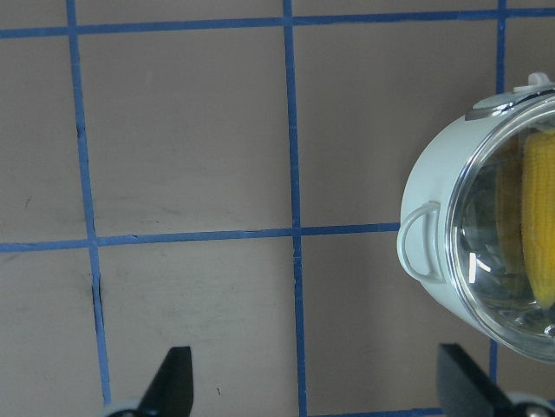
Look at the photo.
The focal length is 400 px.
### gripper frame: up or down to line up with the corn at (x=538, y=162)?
up

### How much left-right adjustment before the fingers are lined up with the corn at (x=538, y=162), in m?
0.24 metres right

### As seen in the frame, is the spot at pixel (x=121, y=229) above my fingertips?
yes

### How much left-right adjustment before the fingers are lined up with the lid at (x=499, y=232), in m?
0.22 metres right

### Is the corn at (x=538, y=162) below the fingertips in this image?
no

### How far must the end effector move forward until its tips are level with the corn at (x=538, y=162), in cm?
23 centimetres

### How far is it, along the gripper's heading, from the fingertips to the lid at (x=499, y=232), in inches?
11 inches

